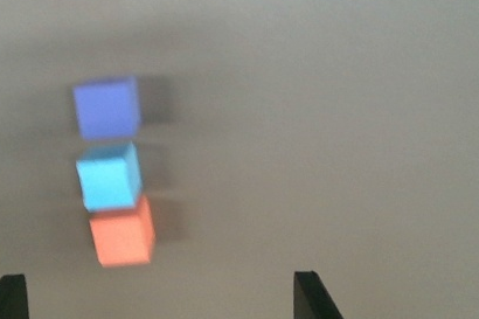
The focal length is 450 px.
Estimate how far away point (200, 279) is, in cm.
64.3
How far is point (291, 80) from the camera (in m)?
0.557
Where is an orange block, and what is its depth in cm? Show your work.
Location: (122, 233)
Opposite edges: (93, 240), (151, 227)
Size in the image = sqrt((151 - 93)**2 + (240 - 227)**2) = 59 px
Physical size ~ 7.5 cm
Depth = focal length * physical size / size in the image = 450 * 7.5 / 59 = 57.2 cm
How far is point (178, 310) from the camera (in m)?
0.659
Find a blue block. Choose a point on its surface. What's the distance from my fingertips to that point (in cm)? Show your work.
Where the fingertips would meet: at (161, 279), depth ~ 16.4 cm
Blue block: at (109, 171), depth ~ 53.5 cm
Ahead = object depth - fingertip depth = 53.5 - 16.4 = 37.1 cm
Right of the fingertips ~ -8.6 cm
Down from the fingertips ~ 0.6 cm
Total distance = sqrt(ahead**2 + right**2 + down**2) = sqrt(37.1**2 + (-8.6)**2 + 0.6**2) = 38.1 cm
